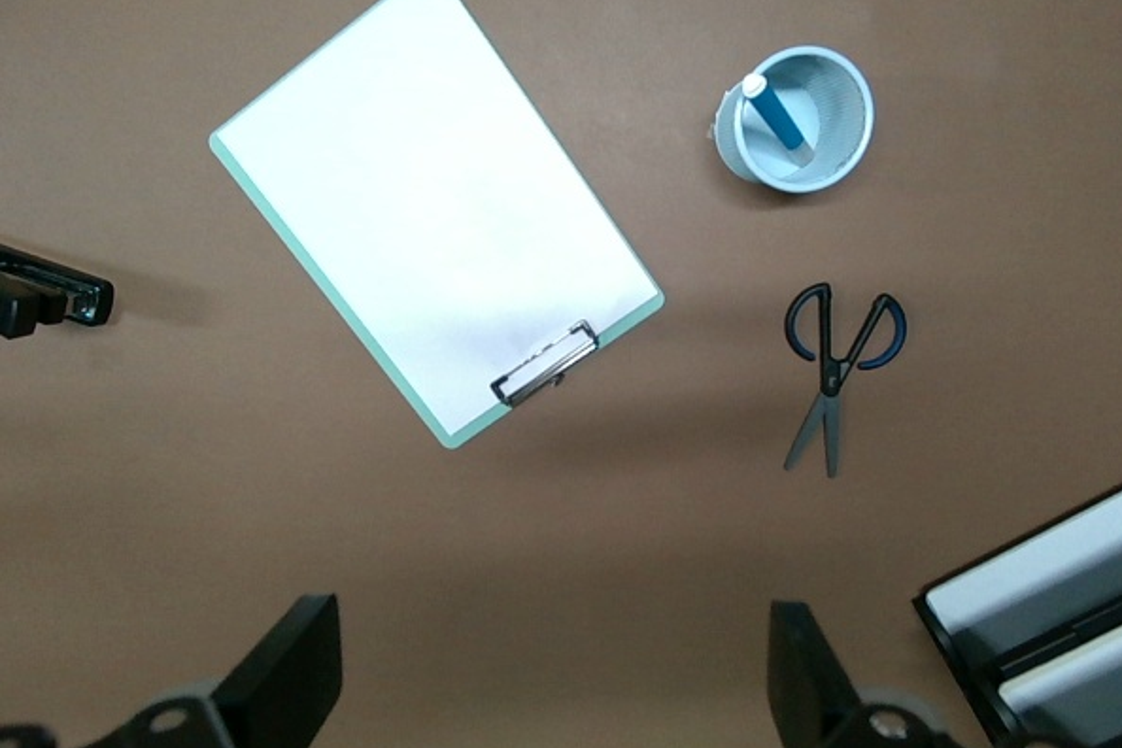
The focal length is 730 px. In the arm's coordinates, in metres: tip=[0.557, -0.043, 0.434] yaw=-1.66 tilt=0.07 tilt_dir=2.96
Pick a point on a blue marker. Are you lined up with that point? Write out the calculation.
Blue marker: at (758, 93)
Going straight down, the gripper lands at: (593, 329)
Error right in the picture ~ 0.105 m
Error up in the picture ~ 0.163 m
Picture right, in the arm's axes = (cos(yaw), sin(yaw)) = (cos(-1.66), sin(-1.66)) = (-0.089, -0.996)
Picture up, in the arm's axes = (-sin(yaw), cos(yaw)) = (0.996, -0.089)
Move = error right * picture right + error up * picture up = 0.105 * (-0.089, -0.996) + 0.163 * (0.996, -0.089) = (0.153, -0.119) m
Goal = tip + move = (0.557, -0.043) + (0.153, -0.119) = (0.710, -0.162) m
Distance to move = sqrt(0.153**2 + (-0.119)**2) = 0.194 m
Lined up (within 0.02 m)? 0.194 >= 0.02, so no
